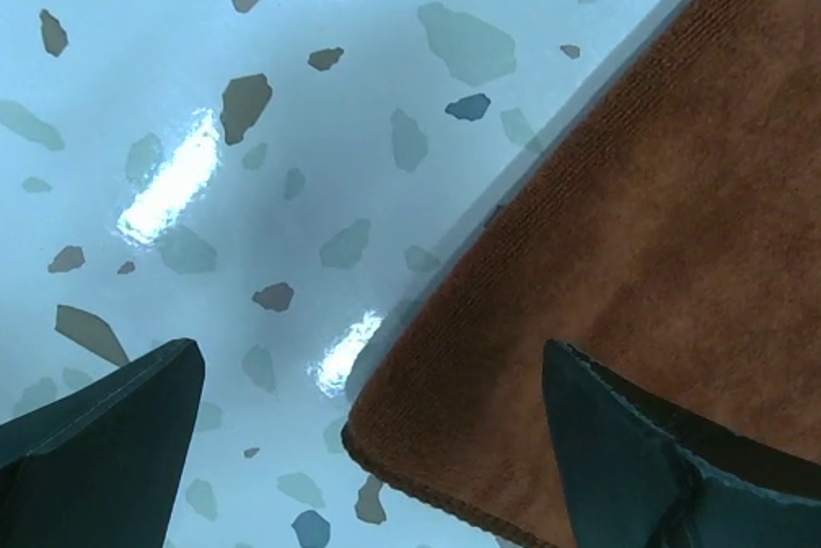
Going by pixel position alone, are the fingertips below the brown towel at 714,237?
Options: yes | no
yes
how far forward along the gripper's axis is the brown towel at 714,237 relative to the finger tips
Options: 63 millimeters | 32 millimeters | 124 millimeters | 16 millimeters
32 millimeters
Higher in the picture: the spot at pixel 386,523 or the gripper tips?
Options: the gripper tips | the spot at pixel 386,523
the gripper tips
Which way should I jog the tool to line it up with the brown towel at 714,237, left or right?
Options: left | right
right
